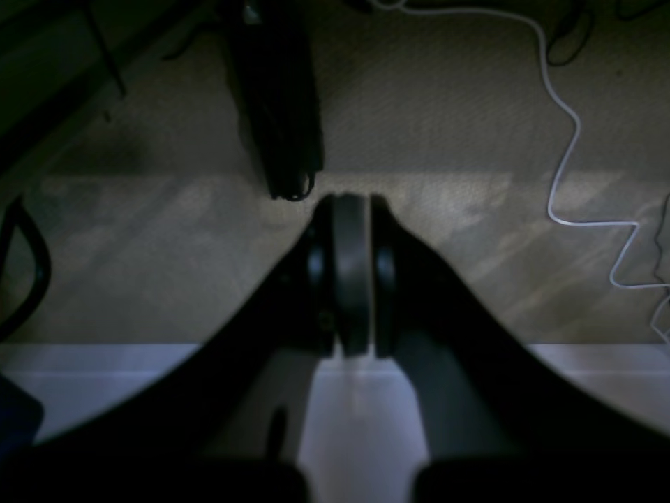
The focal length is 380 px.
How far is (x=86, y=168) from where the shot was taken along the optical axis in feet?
2.46

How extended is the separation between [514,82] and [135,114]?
63.2 centimetres

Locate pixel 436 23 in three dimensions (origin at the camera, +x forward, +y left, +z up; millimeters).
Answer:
(545, -148, 331)

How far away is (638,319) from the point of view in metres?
1.01

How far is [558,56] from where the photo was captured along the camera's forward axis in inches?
22.25

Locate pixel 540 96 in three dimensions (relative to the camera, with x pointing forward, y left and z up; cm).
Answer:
(60.7, -34.1, 25.7)

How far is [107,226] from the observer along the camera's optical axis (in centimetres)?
84.5

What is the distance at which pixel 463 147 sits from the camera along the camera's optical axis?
26.71 inches

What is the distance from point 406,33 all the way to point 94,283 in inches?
35.15

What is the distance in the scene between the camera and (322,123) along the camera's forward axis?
2.155 feet

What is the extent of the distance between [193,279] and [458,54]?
0.75m

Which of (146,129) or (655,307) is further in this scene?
(655,307)

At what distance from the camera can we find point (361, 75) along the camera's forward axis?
0.60m

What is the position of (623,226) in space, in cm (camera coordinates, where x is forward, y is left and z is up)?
(78.9, -63.4, 5.4)

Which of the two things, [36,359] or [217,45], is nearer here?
[217,45]

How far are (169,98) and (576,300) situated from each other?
1.03 m

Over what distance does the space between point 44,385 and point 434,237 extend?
3.619 feet

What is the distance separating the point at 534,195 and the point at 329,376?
27.69 inches

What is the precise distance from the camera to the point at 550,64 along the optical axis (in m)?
0.57

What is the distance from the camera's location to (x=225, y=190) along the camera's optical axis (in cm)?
77.4
